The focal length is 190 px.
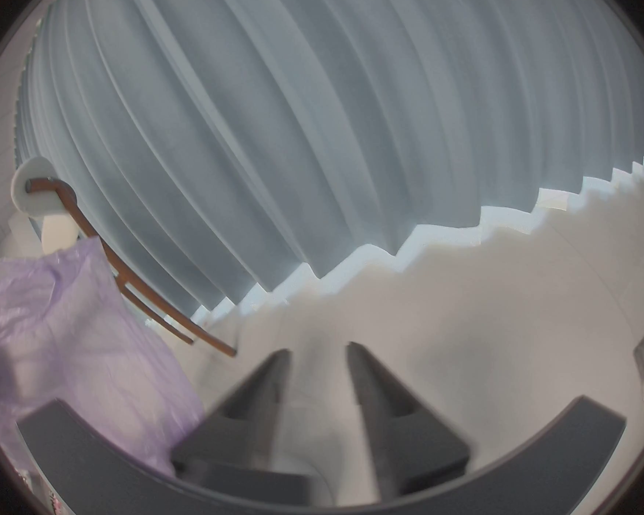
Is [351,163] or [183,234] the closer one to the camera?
[351,163]

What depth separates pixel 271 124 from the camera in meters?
0.353

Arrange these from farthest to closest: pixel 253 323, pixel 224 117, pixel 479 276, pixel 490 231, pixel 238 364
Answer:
pixel 253 323 > pixel 238 364 > pixel 490 231 > pixel 479 276 > pixel 224 117

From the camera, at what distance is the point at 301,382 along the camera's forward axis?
0.373 m

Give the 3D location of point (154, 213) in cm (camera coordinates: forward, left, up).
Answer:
(46.7, 52.8, 13.5)

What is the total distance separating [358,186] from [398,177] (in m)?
0.103

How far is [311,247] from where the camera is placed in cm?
50.3

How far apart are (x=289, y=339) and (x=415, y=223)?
1.542 feet

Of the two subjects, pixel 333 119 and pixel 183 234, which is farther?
pixel 183 234

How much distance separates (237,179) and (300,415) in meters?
0.589

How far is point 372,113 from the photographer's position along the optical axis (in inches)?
12.71

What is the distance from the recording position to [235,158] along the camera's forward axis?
17.53 inches

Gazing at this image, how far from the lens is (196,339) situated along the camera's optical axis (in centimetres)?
70.0

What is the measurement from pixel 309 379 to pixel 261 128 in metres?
0.551

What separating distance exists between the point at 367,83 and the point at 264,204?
39.7cm

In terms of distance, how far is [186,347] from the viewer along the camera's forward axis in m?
0.692

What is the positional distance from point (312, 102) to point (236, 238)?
1.304ft

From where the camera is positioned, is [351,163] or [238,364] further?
[238,364]

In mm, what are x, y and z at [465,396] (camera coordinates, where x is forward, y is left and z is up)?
(211, -224, -217)

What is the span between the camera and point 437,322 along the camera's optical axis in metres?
0.330

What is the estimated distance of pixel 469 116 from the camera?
257 mm

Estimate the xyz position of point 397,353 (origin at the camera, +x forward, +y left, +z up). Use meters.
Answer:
(0.328, -0.145, -0.184)

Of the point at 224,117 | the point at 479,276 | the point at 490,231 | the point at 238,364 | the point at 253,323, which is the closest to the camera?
the point at 224,117
